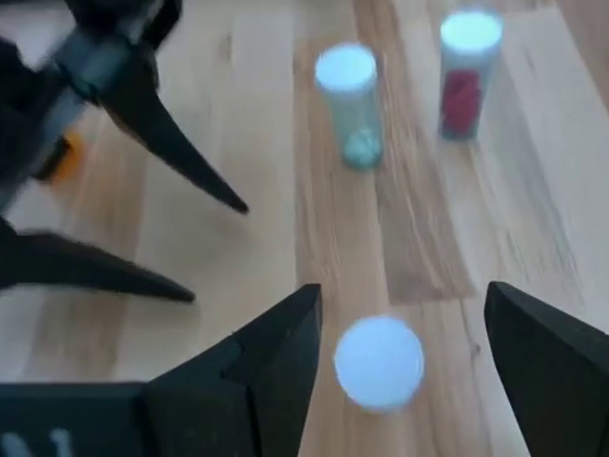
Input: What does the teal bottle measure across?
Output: Approx. 2.3 centimetres
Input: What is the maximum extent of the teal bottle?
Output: Approx. 6.4 centimetres
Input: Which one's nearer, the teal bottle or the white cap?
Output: The white cap
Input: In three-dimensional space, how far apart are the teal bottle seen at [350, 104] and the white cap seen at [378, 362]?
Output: Approx. 11.1 centimetres
